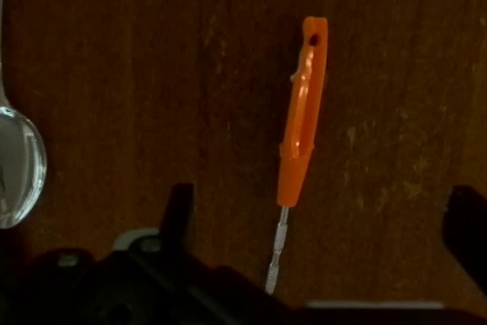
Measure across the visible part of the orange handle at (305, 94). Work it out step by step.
Real size ≈ 10.4 cm
Edge pixels: (287, 206), (318, 18)
Apparent size = sqrt((318 - 287)^2 + (206 - 18)^2) = 191 px
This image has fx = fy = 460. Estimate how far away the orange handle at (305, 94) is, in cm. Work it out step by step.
Distance from the camera = focal length * real size / apparent size = 460 * 10.4 / 191 = 25.0 cm
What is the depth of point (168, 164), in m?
0.269
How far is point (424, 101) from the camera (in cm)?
26.0
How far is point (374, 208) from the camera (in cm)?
27.6
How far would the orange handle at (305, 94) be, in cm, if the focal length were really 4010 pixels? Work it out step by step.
Distance from the camera = focal length * real size / apparent size = 4010 * 10.4 / 191 = 218.3 cm
